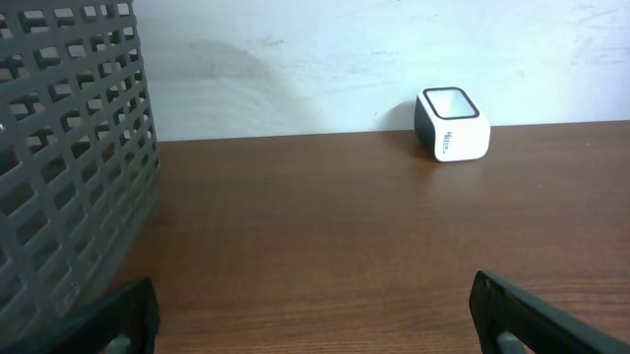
**Question:** The dark grey basket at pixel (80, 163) on the left side of the tool? Answer in JSON.
**Answer:** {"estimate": true}

**Question:** Approach-axis distance from fingertips to the dark grey basket, please. Measure in centimeters. Answer in JSON.
**Answer:** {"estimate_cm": 15.7}

